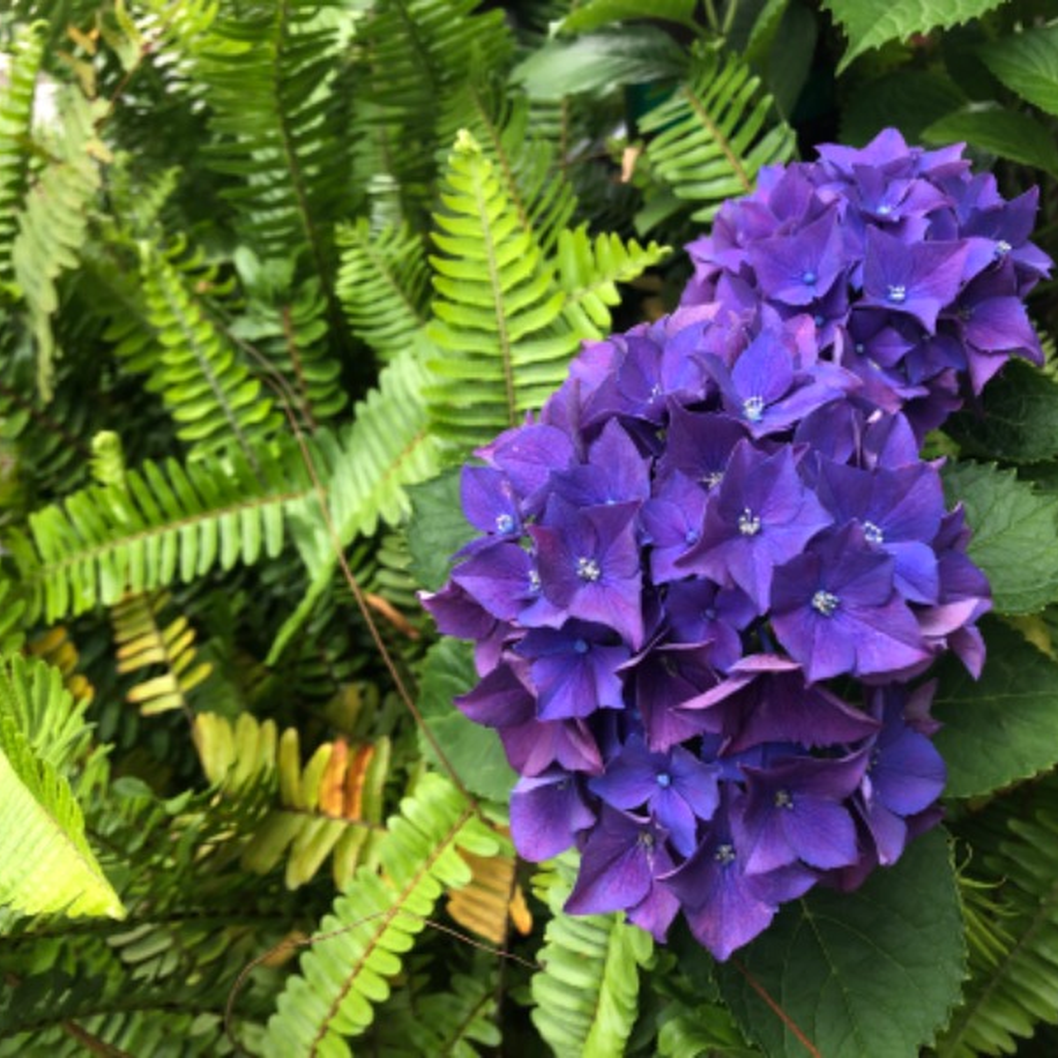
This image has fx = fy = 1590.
Measured from the camera, the hydrangea leaf at (1007, 715) is 475 millimeters away.
When the green leaf at (18, 797) and the fern frond at (489, 311) are compared by distance to the camera, the closer is the green leaf.
